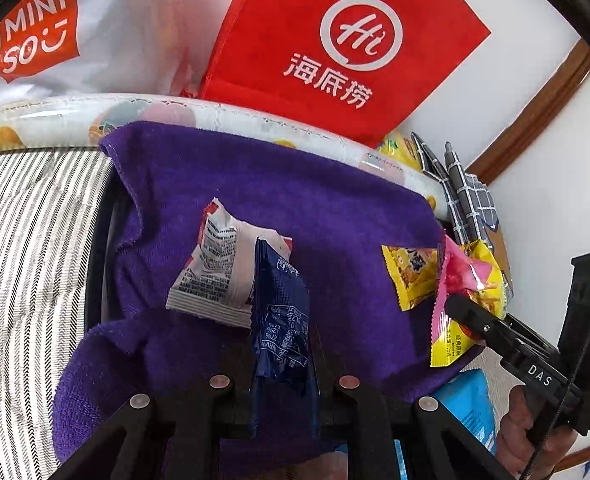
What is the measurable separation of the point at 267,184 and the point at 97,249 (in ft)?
0.47

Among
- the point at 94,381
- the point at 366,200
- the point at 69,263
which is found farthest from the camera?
the point at 366,200

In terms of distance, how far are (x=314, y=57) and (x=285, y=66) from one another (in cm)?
2.9

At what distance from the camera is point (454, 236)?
1.219ft

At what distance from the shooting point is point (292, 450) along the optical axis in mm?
85

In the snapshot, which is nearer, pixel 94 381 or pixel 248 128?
pixel 94 381

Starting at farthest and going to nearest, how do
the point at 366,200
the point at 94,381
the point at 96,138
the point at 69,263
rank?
the point at 366,200
the point at 96,138
the point at 69,263
the point at 94,381

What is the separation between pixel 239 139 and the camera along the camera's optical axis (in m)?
0.18

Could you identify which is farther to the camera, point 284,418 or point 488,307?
point 488,307

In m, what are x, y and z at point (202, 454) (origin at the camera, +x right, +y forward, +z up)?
(-0.021, 0.041, -0.048)

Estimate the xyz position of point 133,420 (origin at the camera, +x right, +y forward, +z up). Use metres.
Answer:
(-0.044, 0.047, -0.048)

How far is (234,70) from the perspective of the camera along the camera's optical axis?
0.20 m

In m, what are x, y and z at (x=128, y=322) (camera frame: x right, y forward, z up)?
(-0.068, 0.086, -0.032)

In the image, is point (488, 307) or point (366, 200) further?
point (366, 200)

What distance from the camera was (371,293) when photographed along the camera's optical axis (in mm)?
205

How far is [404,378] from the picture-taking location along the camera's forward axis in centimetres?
16.8

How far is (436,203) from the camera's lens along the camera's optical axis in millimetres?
350

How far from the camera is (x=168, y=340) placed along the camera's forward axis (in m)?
0.11

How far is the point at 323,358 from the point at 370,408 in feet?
0.10

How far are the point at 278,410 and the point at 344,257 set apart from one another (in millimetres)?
133

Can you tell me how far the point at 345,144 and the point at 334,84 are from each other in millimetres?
65

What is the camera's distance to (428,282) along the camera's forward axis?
21.1 cm

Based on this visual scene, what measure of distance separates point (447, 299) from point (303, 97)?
0.23 m
